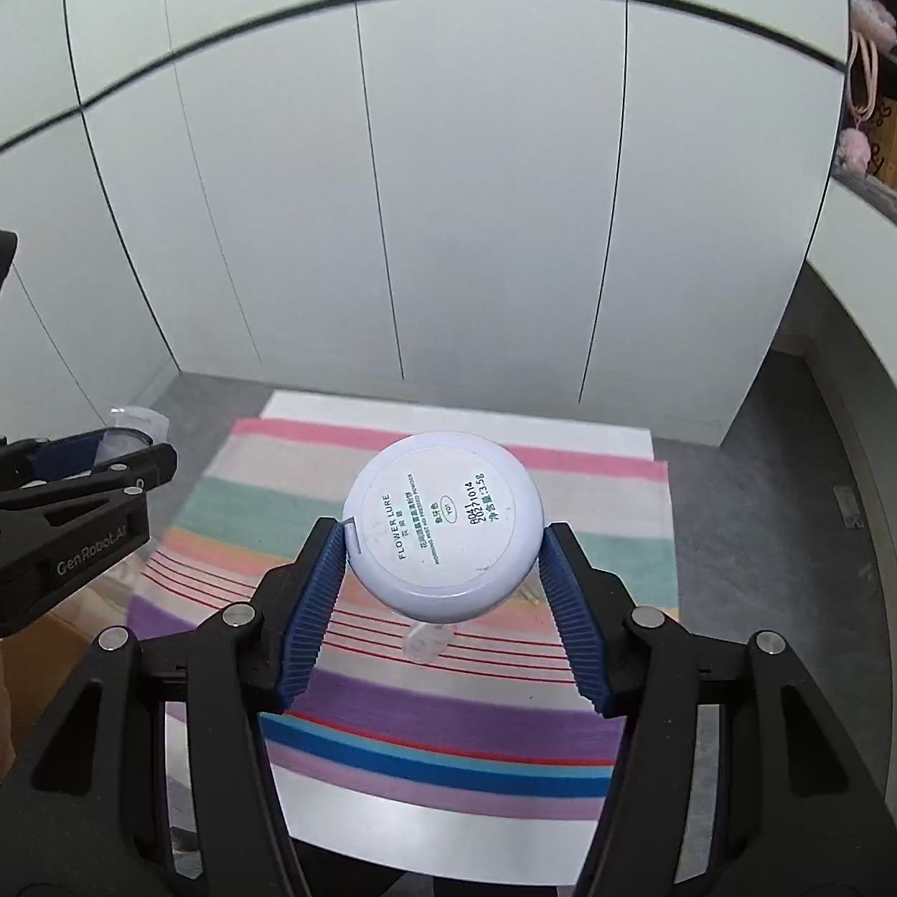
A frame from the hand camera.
Prompt: From the camera, how far is the round white powder compact seen at (442,530)? Roughly is fine. Tell me briefly.
Response: About 111 mm from the camera.

Prompt: need width of the round white powder compact seen at (442,530)
Roughly is fine. Tell me briefly.
Response: Something like 55 mm.

